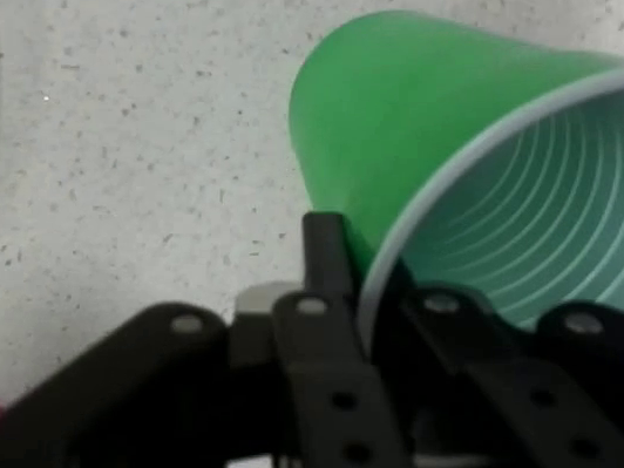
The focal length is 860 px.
### How far is the surface at x=162, y=260 from the surface at x=114, y=282, in cm? Leave out the unit.
1.9

### Compute the depth of the surface at x=495, y=4 in camera coordinates. (in cm) Leave out the unit.
31.5

### What's the camera's distance to the surface at x=162, y=260, in cm? Leave out the unit.
30.8

### Is the surface at x=104, y=256 or the surface at x=388, y=168 the nearer one?
surface at x=388, y=168

### how far away is the surface at x=350, y=226 from the camera in this shot
(in cm) Leave out the unit.
16.1

### Guess how far the surface at x=114, y=282 is from the lens. (in cm) Leave out the unit.
30.4

